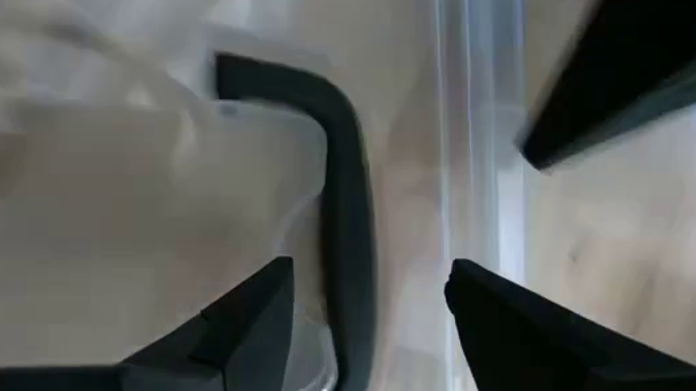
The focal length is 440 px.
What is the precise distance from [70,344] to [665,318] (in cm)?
27.1

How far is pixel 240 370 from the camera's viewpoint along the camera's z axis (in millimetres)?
65

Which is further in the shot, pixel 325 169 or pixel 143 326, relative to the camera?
pixel 325 169

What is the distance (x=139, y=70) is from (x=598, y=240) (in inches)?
7.74

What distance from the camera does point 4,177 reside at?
0.295 ft

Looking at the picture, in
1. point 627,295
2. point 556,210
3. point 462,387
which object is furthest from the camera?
point 627,295

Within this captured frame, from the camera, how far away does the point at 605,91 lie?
11.9cm

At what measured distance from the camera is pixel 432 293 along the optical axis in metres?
0.151

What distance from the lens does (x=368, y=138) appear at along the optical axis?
135mm

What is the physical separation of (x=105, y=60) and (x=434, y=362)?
0.445 feet

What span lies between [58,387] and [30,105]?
81 millimetres

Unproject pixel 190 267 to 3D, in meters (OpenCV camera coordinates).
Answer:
(-0.041, 0.018, 0.110)

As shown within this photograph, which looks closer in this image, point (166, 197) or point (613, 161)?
point (166, 197)

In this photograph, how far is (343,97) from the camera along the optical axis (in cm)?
12.9

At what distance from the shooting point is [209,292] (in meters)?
0.112

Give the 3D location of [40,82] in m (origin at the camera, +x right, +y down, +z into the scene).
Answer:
(-0.067, -0.025, 0.093)

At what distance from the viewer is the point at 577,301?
19.3 centimetres

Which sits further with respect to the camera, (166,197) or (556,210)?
(556,210)

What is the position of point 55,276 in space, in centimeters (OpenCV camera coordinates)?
(-6.6, 1.8, 9.5)

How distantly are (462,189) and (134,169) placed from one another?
0.348ft

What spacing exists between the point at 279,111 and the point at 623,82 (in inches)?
3.61

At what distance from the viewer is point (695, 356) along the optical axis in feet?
0.820

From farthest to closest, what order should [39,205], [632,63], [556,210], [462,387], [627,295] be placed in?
[627,295] → [556,210] → [462,387] → [632,63] → [39,205]
